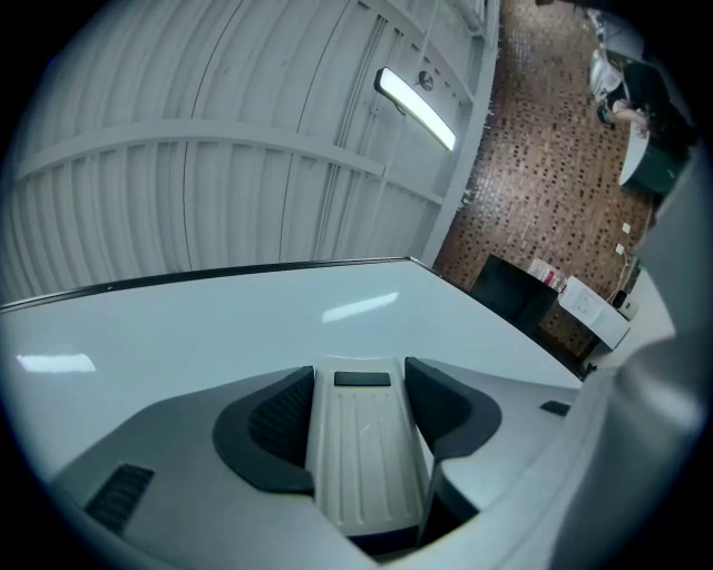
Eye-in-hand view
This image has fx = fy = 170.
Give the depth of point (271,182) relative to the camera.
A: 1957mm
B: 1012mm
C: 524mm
B
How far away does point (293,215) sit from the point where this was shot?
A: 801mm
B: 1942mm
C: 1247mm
C
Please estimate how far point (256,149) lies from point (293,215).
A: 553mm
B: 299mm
A
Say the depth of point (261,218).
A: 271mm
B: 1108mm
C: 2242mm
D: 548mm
B
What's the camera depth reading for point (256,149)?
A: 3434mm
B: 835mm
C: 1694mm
B
